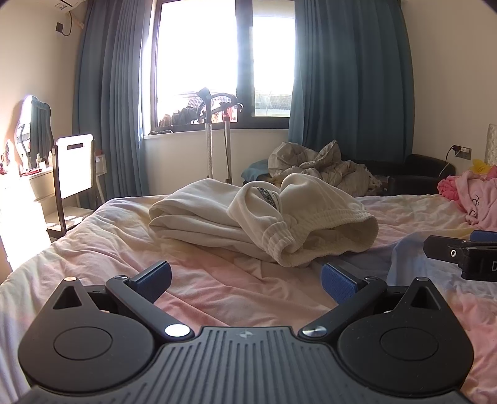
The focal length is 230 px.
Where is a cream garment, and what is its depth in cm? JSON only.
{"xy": [301, 222], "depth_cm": 41.0}
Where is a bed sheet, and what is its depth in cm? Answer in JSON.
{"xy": [218, 286], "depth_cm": 33.2}
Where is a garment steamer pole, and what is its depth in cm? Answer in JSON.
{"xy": [204, 93], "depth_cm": 133.8}
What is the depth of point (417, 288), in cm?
7.2
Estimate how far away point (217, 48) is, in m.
1.669
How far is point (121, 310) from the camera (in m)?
0.075
